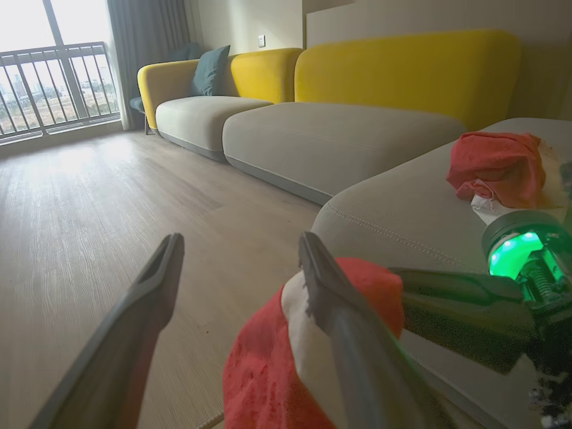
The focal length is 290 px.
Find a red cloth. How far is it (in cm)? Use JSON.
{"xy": [497, 168], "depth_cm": 43.7}
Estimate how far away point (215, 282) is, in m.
0.962
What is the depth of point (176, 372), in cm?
69.9
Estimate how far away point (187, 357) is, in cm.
73.3
